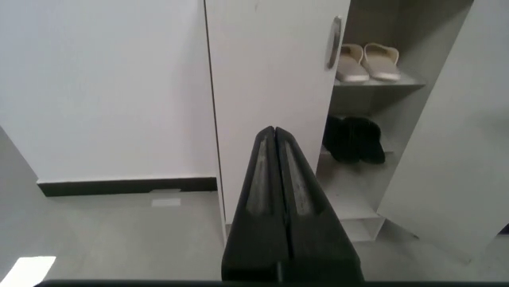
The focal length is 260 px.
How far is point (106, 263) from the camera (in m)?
0.82
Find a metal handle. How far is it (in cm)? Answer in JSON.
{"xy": [336, 18], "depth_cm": 47.1}
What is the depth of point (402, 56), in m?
0.70
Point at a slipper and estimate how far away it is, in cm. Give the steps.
Pixel: (380, 58)
Edge pixels: (362, 61), (397, 61)
Apparent size = 397 − 362 = 35 px
Physical size ≈ 9.1 cm
Distance from the camera = focal length × physical size / apparent size = 260 × 9.1 / 35 = 67.6 cm
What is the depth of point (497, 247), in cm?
89.2
